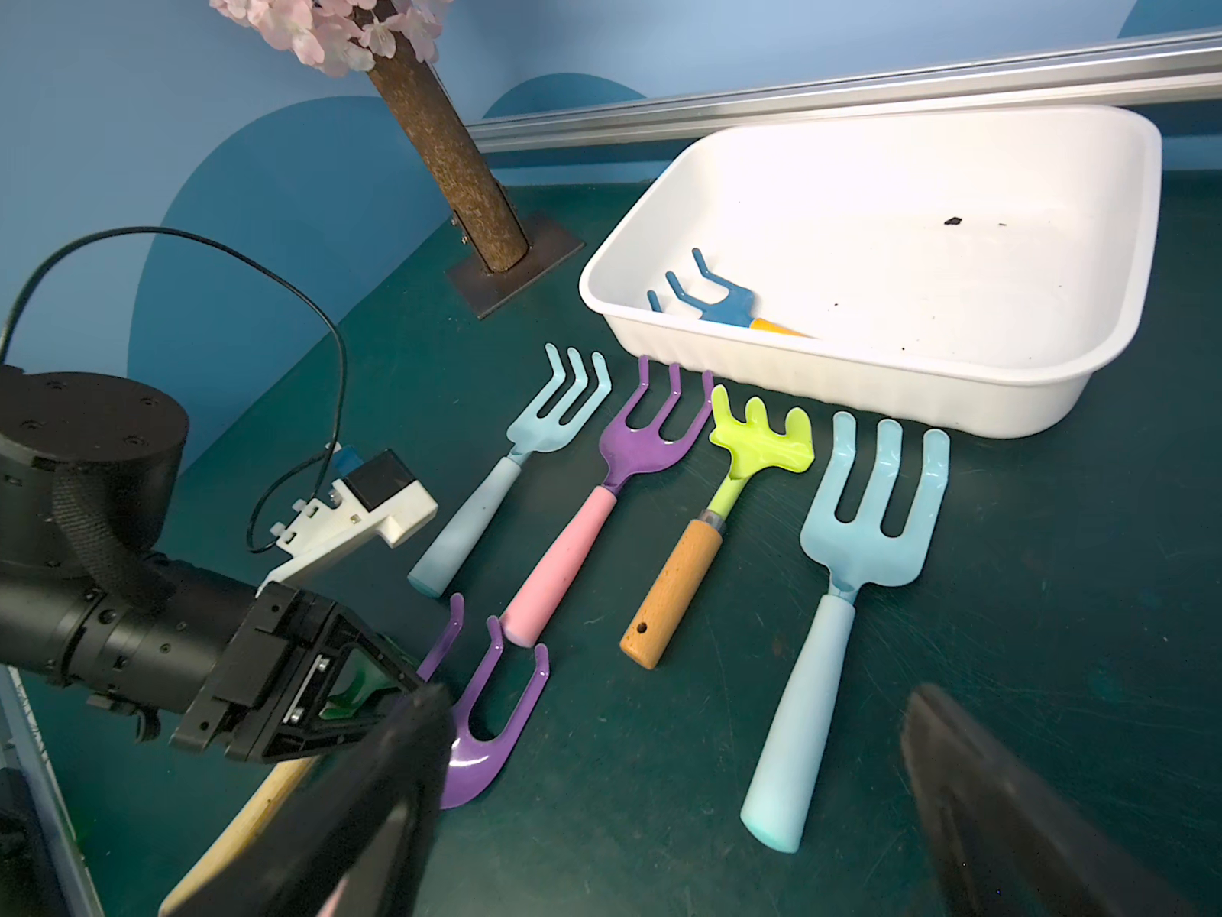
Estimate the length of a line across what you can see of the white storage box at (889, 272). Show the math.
Physical span ≈ 36.0 cm
Opposite edges: (582, 272), (1149, 272)
Span in pixels = 1149 - 582 = 567 px
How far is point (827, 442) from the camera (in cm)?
35.4
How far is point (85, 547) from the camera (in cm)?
20.9
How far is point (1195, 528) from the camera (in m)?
0.258
